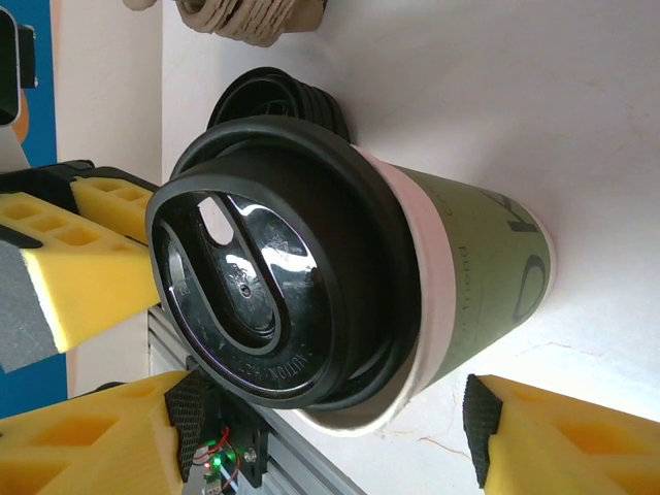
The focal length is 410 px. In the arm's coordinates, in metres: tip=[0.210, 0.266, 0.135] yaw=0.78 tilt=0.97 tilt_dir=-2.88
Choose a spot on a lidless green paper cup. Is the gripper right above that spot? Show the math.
Lidless green paper cup: pixel (485, 250)
Going straight down, the gripper lands at: (354, 385)
Error right in the picture ~ 0.006 m
Error up in the picture ~ 0.032 m
Picture right, in the arm's axes = (cos(yaw), sin(yaw)) = (cos(0.78), sin(0.78)) = (0.711, 0.703)
Picture up, in the arm's axes = (-sin(yaw), cos(yaw)) = (-0.703, 0.711)
Move = error right * picture right + error up * picture up = 0.006 * (0.711, 0.703) + 0.032 * (-0.703, 0.711) = (-0.018, 0.027) m
Target = tip + move = (0.210, 0.266) + (-0.018, 0.027) = (0.192, 0.293) m
Length of the move = sqrt((-0.018)**2 + 0.027**2) = 0.032 m
Lined up (within 0.02 m)? 0.032 >= 0.02, so no
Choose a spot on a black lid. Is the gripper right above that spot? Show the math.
Black lid: pixel (296, 311)
Going straight down, the gripper lands at: (354, 385)
Error right in the picture ~ -0.007 m
Error up in the picture ~ 0.018 m
Picture right, in the arm's axes = (cos(yaw), sin(yaw)) = (cos(0.78), sin(0.78)) = (0.711, 0.703)
Picture up, in the arm's axes = (-sin(yaw), cos(yaw)) = (-0.703, 0.711)
Move = error right * picture right + error up * picture up = -0.007 * (0.711, 0.703) + 0.018 * (-0.703, 0.711) = (-0.018, 0.008) m
Target = tip + move = (0.210, 0.266) + (-0.018, 0.008) = (0.192, 0.274) m
Length of the move = sqrt((-0.018)**2 + 0.008**2) = 0.01970 m
Lined up (within 0.02 m)? 0.01970 < 0.02, so yes
